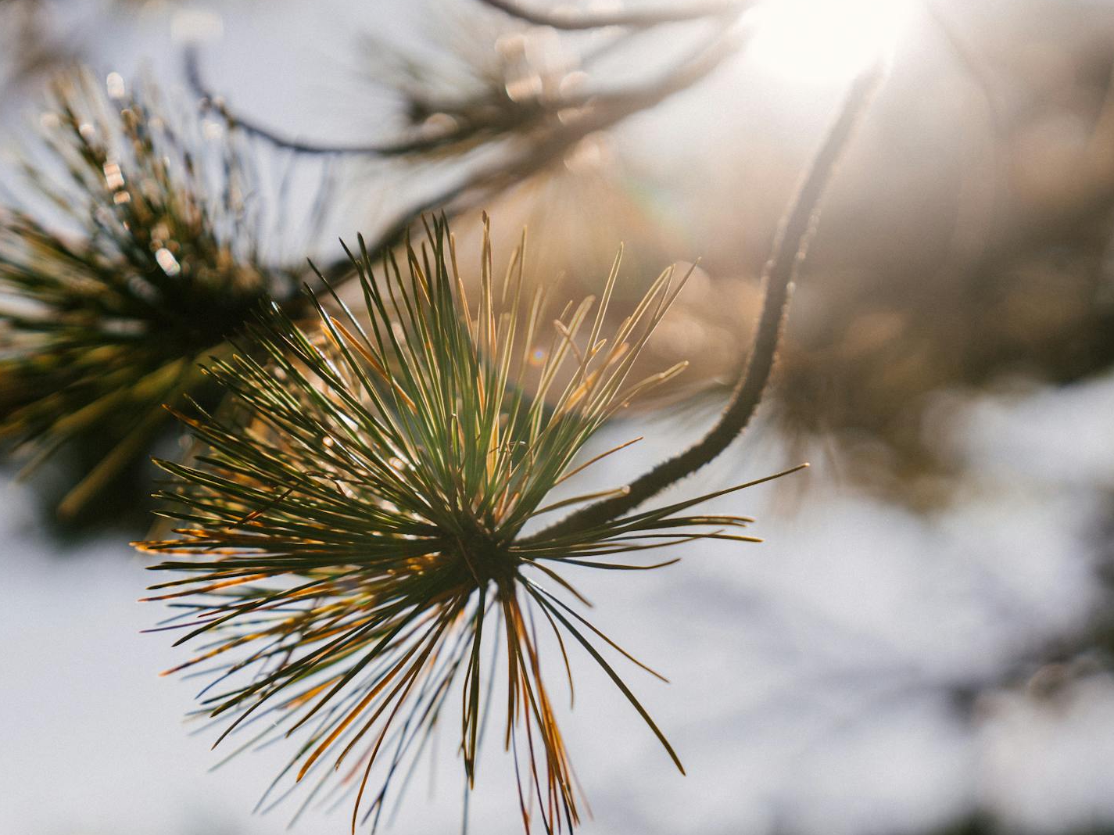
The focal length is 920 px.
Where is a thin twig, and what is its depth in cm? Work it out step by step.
Position in the image: (765, 323)
Opposite edges: (571, 531), (884, 67)
Span in the image = √((884 - 571)² + (531 - 67)²) = 560 px
Physical span ≈ 14.0 cm
Depth = focal length · physical span / span in the image = 920 · 14.0 / 560 = 23.0 cm
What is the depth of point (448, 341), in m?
0.22
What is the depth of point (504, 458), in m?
0.23
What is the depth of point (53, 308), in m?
0.30
